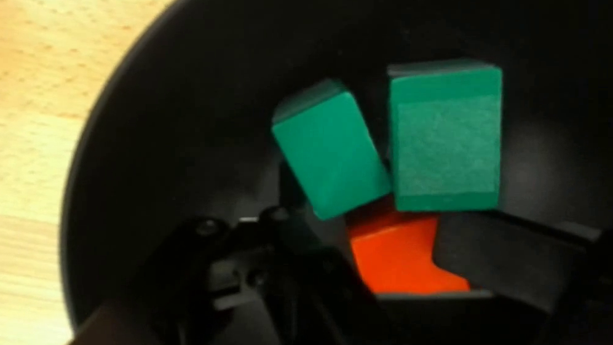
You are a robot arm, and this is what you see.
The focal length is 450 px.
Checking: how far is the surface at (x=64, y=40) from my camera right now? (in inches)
About 6.5 inches.

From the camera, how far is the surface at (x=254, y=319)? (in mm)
Its depth is about 173 millimeters.

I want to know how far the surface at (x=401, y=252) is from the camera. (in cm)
14.3 centimeters, roughly.

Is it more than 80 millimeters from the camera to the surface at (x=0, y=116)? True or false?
True.

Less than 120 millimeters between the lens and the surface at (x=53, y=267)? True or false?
False.

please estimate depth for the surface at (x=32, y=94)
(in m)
It's 0.170 meters away.

